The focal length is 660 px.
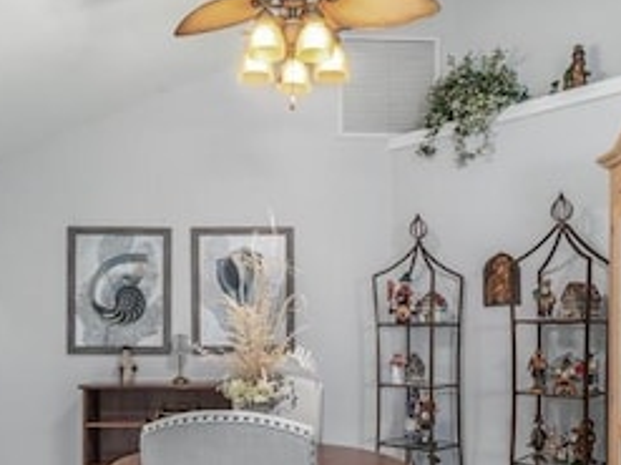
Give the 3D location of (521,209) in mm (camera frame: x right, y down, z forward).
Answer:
(1195, -96, 3867)

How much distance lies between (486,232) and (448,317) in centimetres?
57

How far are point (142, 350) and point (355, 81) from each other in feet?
7.54

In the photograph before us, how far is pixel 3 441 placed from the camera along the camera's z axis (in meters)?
4.00

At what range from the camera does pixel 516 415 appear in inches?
144

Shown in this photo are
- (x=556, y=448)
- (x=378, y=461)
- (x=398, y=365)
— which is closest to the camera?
(x=378, y=461)

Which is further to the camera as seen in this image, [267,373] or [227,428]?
[267,373]

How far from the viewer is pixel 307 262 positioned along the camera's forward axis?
4408 millimetres

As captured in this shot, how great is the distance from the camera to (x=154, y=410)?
13.0 feet

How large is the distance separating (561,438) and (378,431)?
3.52ft

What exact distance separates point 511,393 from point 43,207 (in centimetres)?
310

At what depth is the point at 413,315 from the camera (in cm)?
412

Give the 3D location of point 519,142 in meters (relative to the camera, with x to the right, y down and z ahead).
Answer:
(1.18, -0.48, 3.92)

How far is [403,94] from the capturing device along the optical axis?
15.3 feet

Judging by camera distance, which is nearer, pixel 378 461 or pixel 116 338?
pixel 378 461

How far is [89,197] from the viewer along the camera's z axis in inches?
170

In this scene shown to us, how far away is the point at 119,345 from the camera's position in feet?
13.7

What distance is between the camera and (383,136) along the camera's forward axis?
15.1 feet

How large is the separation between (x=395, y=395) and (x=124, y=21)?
8.86 ft

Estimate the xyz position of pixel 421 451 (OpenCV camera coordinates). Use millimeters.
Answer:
(684, 1376, 3973)

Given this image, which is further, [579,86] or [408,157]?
[408,157]

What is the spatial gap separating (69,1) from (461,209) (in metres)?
2.43

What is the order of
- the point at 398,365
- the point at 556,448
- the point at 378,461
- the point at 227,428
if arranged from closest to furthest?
the point at 227,428 < the point at 378,461 < the point at 556,448 < the point at 398,365
